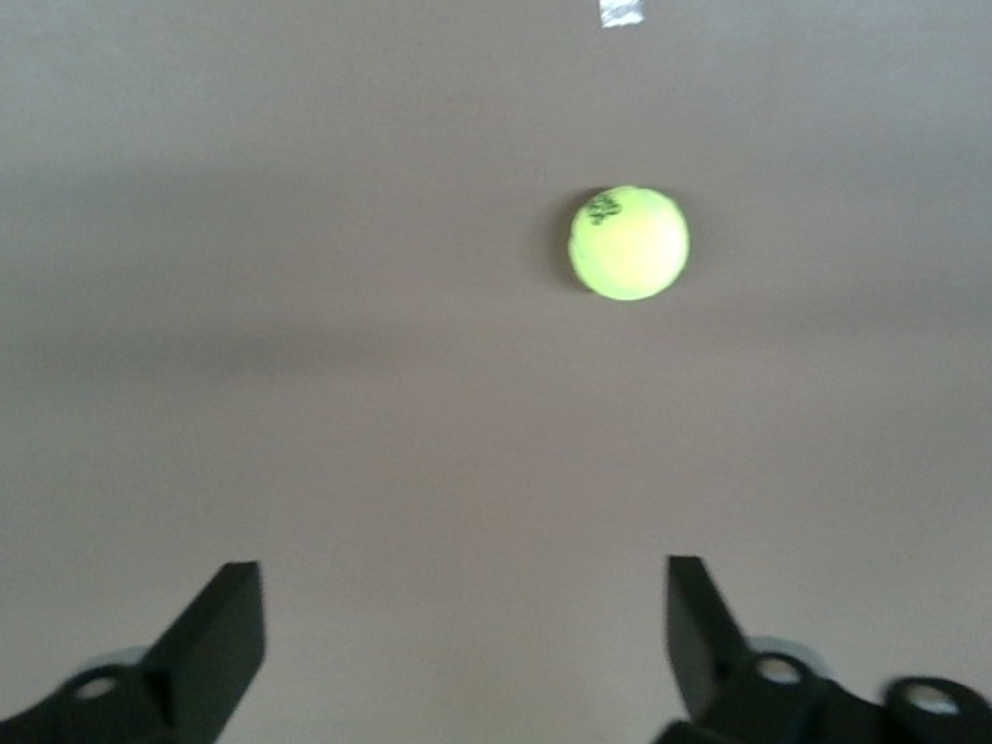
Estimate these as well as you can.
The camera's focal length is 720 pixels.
In reality, the ball is three inches wide.
